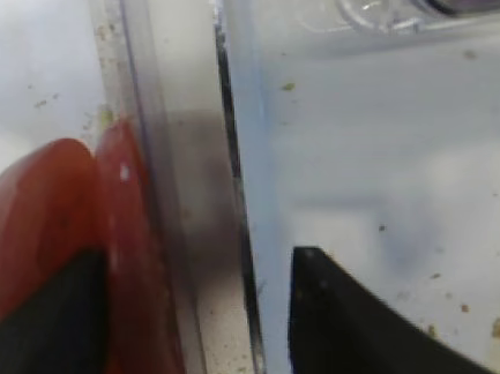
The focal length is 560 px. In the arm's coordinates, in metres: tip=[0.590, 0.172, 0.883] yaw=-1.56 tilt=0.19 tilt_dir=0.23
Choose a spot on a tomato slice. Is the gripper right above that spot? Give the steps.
Tomato slice: pixel (141, 305)
Spot straight below the gripper: (204, 219)
Error right in the image ≈ -0.012 m
Error up in the image ≈ -0.001 m
Image right, in the arm's axes = (cos(yaw), sin(yaw)) = (cos(-1.56), sin(-1.56)) = (0.011, -1.000)
Image up, in the arm's axes = (-sin(yaw), cos(yaw)) = (1.000, 0.011)
Move = error right * image right + error up * image up = -0.012 * (0.011, -1.000) + (-0.001) * (1.000, 0.011) = (-0.001, 0.012) m
Target = tip + move = (0.590, 0.172) + (-0.001, 0.012) = (0.589, 0.184) m
Distance to move = sqrt((-0.001)^2 + 0.012^2) = 0.012 m
Lined up (within 0.02 m)? 0.012 < 0.02, so yes
